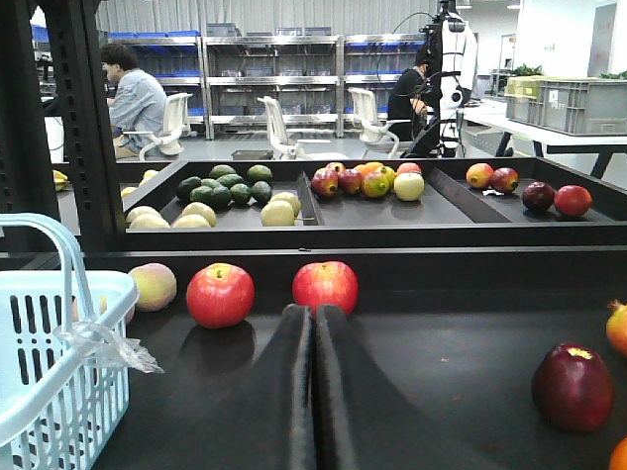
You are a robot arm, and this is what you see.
### How far does the spot at (337, 418) lie from the point of view of this shot?
7.3 centimetres

### What's the depth to the spot at (469, 161)?
157.1 centimetres

### Need the farther of the spot at (611, 323) and the spot at (108, 358) from the camera.
the spot at (611, 323)

